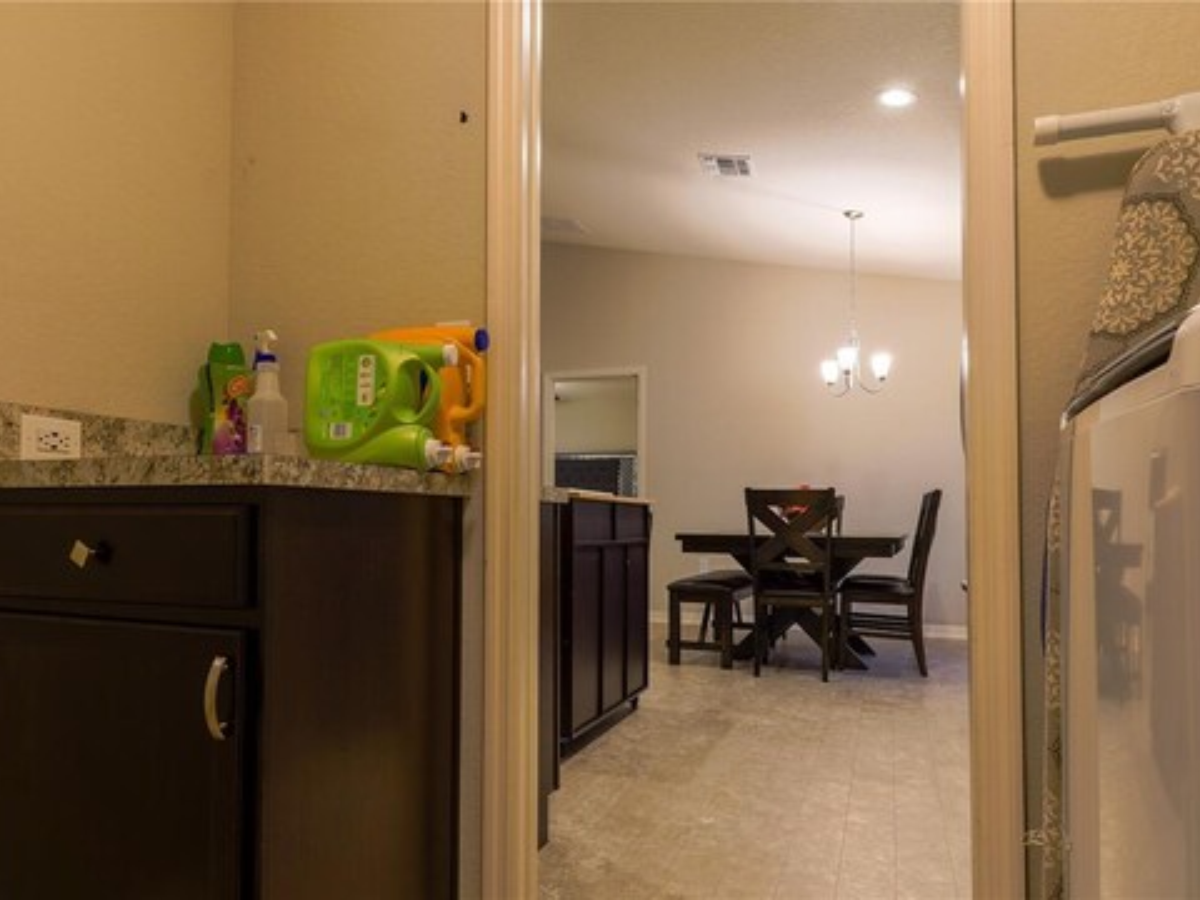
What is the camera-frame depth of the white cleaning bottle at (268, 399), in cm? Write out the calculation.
Edge pixels: (268, 329), (268, 454)
Physical span across the view ~ 21.1 cm
Apparent span = 454 - 329 = 125 px
Focal length ~ 900 px
Distance = focal length * physical span / apparent span = 900 * 21.1 / 125 = 151.9 cm
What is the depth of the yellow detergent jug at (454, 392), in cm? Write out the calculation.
Edge pixels: (377, 331), (459, 470)
Physical span across the view ~ 26.0 cm
Apparent span = sqrt((459 - 377)**2 + (470 - 331)**2) = 161 px
Distance = focal length * physical span / apparent span = 900 * 26.0 / 161 = 145.3 cm
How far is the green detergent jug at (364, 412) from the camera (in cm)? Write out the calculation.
Edge pixels: (304, 404), (439, 404)
Physical span across the view ~ 20.6 cm
Apparent span = 439 - 304 = 135 px
Distance = focal length * physical span / apparent span = 900 * 20.6 / 135 = 137.3 cm
